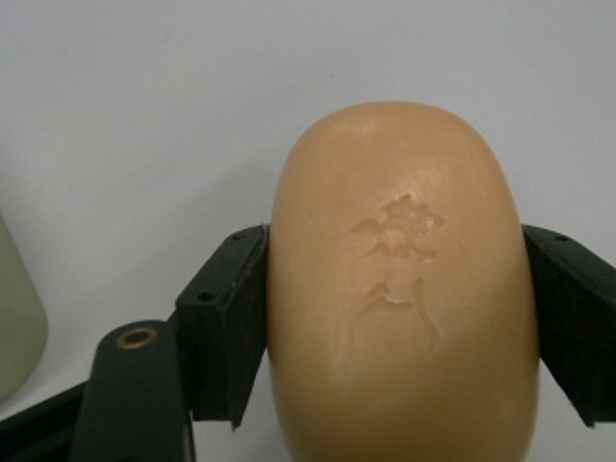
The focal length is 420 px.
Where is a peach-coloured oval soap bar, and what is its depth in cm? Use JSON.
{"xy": [403, 333], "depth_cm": 7.3}
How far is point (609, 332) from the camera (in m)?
0.067
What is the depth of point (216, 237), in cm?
15.7
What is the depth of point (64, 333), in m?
0.142
